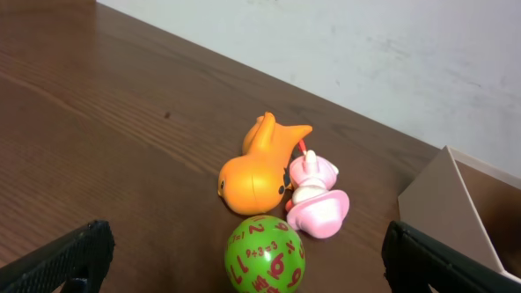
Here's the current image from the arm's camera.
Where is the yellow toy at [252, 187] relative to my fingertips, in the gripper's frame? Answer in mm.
right: 8, down: 93 and forward: 153
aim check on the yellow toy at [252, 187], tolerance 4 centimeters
No
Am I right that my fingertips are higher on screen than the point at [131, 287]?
Yes
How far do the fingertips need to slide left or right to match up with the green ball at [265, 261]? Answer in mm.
right: 17
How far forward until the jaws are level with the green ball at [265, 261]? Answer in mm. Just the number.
78
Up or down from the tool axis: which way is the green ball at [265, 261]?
down
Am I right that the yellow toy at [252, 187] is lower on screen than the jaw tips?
No
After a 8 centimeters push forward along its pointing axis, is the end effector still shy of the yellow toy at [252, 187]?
Yes
